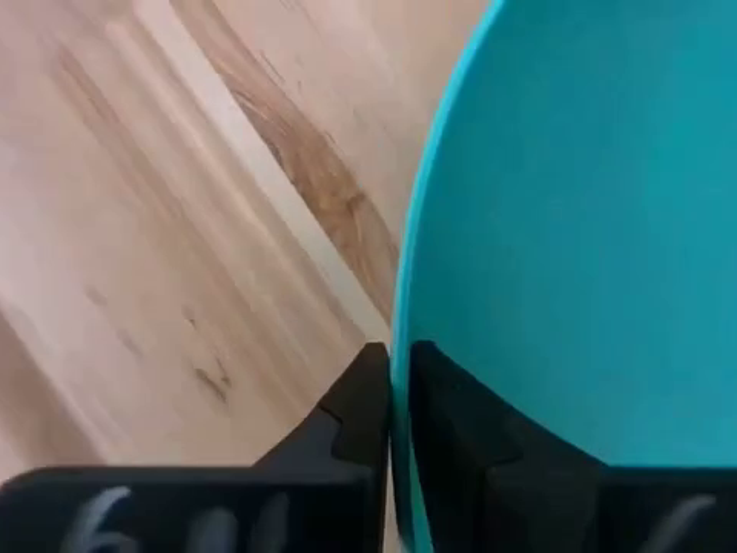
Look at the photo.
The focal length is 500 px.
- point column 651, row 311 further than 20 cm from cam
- No
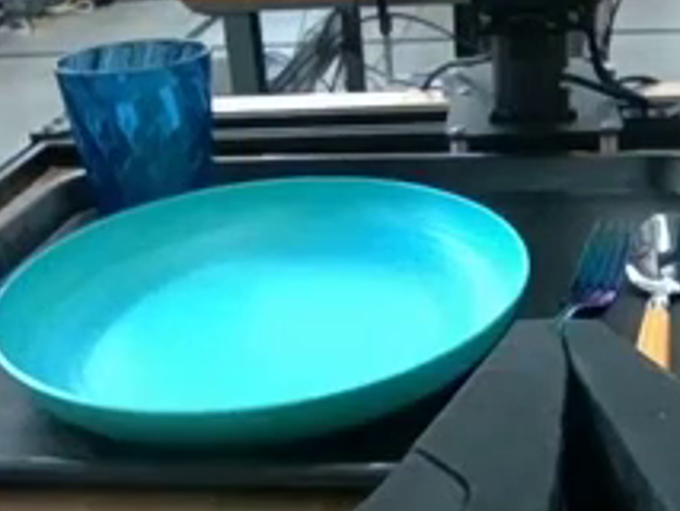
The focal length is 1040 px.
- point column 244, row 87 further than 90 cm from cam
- Yes
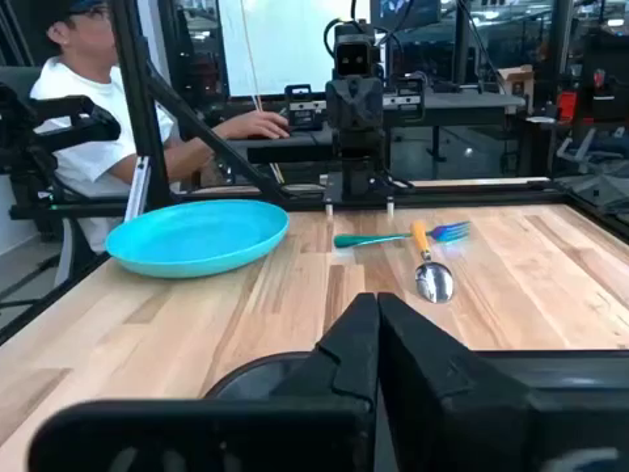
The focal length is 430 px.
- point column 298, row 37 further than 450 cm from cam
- No
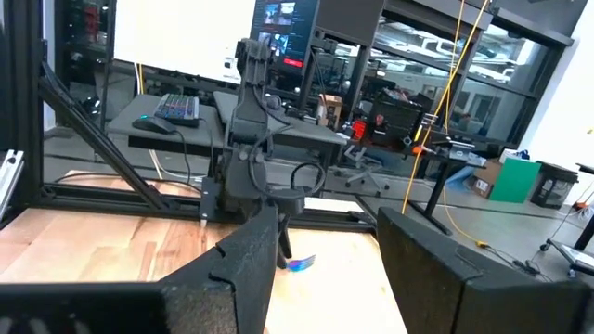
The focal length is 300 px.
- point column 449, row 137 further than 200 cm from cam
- Yes
